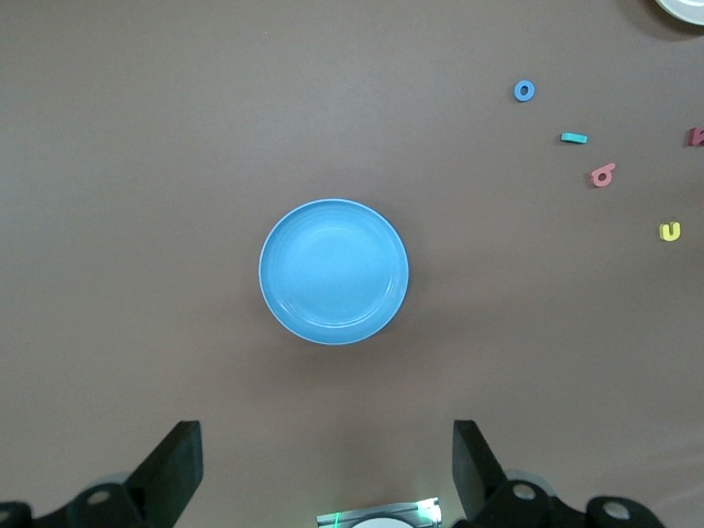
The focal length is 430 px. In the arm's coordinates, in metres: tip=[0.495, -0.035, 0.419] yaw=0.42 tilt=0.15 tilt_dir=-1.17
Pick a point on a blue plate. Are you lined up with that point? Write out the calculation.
Blue plate: at (333, 271)
Spot straight below the gripper: (348, 241)
Error right in the image ≈ -0.021 m
Error up in the image ≈ -0.041 m
Image right, in the arm's axes = (cos(yaw), sin(yaw)) = (cos(0.42), sin(0.42)) = (0.913, 0.408)
Image up, in the arm's axes = (-sin(yaw), cos(yaw)) = (-0.408, 0.913)
Move = error right × image right + error up × image up = -0.021 × (0.913, 0.408) + (-0.041) × (-0.408, 0.913) = (-0.002, -0.046) m
New position = tip + move = (0.495, -0.035) + (-0.002, -0.046) = (0.493, -0.081) m
Distance to move = √((-0.002)² + (-0.046)²) = 0.046 m
Lined up (within 0.02 m)? 0.046 ≥ 0.02, so no
